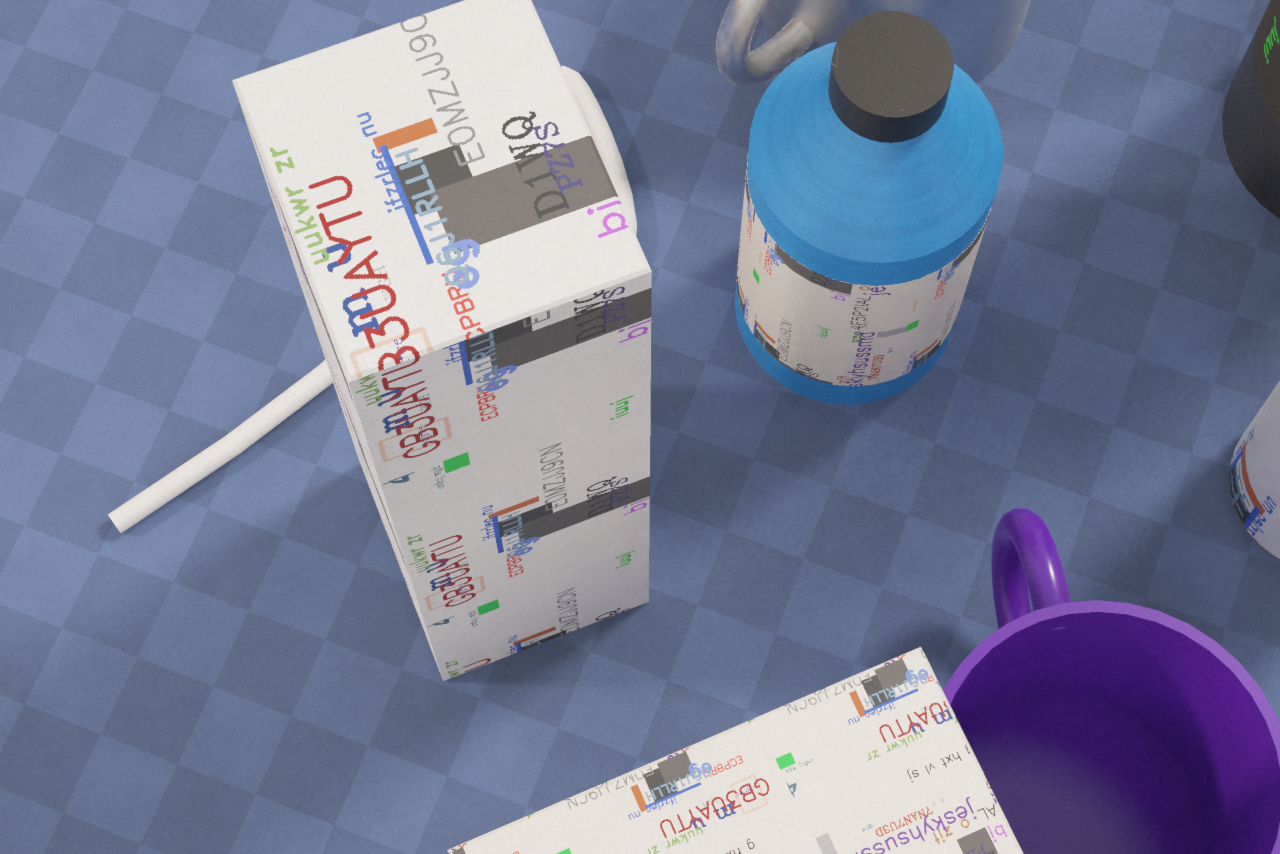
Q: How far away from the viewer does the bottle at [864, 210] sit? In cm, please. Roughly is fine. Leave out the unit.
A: 58
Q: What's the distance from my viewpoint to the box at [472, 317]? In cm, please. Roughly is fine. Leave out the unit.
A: 45
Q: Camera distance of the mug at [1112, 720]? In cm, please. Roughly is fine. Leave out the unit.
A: 65
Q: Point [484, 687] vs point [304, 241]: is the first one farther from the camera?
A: Yes.
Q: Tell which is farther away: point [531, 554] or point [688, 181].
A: point [688, 181]
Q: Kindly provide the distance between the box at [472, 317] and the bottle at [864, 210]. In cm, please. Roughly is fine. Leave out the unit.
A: 17
